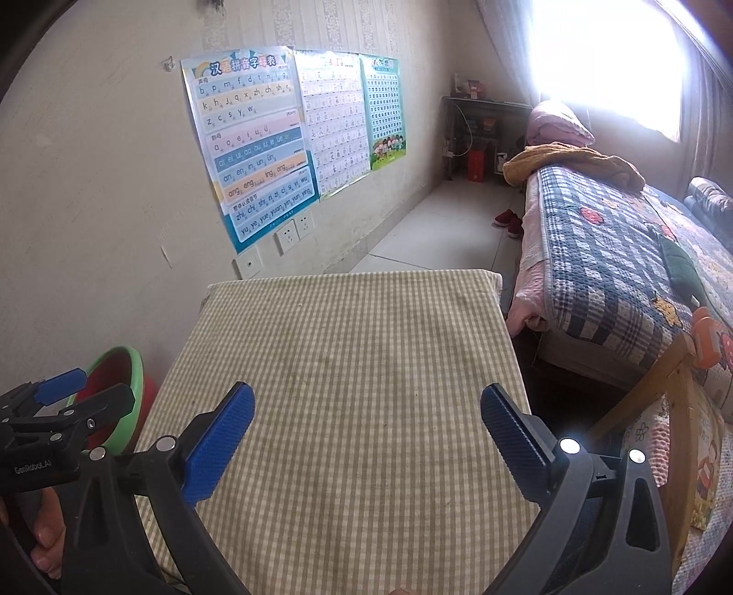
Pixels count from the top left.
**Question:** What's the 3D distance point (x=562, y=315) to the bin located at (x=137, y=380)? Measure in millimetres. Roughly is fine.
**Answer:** 673 millimeters

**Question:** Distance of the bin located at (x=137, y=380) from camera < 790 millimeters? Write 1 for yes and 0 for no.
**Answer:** 1

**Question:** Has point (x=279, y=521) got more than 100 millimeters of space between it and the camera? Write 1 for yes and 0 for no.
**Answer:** 1

